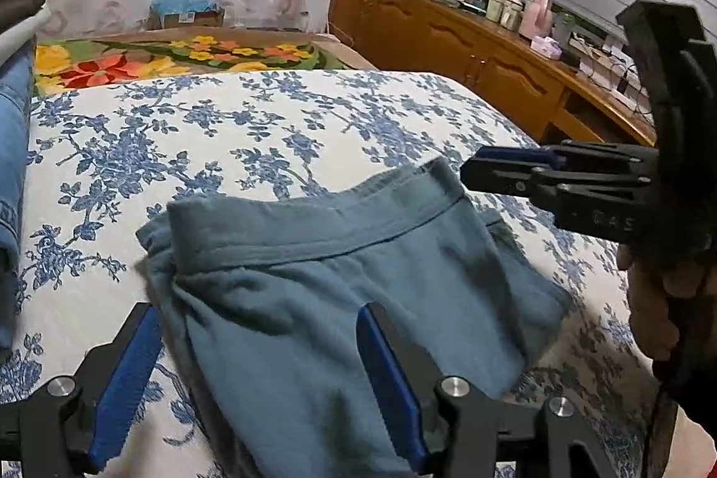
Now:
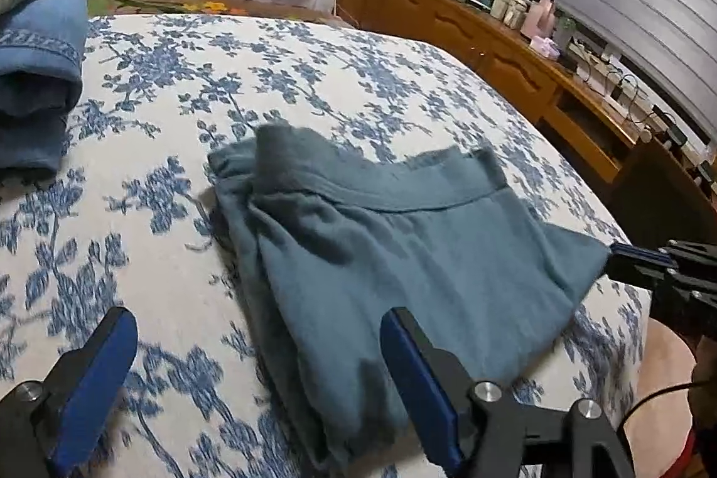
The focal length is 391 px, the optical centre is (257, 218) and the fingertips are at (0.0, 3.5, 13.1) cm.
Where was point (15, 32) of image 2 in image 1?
out of view
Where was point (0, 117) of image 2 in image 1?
out of view
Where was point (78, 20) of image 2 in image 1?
[4, 150]
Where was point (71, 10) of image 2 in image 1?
out of view
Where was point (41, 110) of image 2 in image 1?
out of view
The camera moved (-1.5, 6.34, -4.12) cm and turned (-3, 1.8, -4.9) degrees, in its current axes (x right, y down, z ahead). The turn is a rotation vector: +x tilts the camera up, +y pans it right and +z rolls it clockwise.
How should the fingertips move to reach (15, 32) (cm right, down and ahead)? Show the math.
Match in image 1: out of view, so can't triangulate
Estimated depth ≈ 14.4 cm
Right of the camera ≈ -11.5 cm
Down from the camera ≈ -8.9 cm
Offset = (right, down, depth) - fingertips = (-11.5, -8.9, 14.4) - (0.0, 3.5, 13.1) = (-11.5, -12.4, 1.3) cm
Is that point where the fingertips would close? no
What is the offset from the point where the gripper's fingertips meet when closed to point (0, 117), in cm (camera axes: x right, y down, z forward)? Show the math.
Match in image 1: out of view, so can't triangulate
Estimated depth ≈ 15.6 cm
Right of the camera ≈ -12.6 cm
Down from the camera ≈ -5.0 cm
Offset = (right, down, depth) - fingertips = (-12.6, -5.0, 15.6) - (0.0, 3.5, 13.1) = (-12.6, -8.5, 2.5) cm
Is that point where the fingertips would close? no
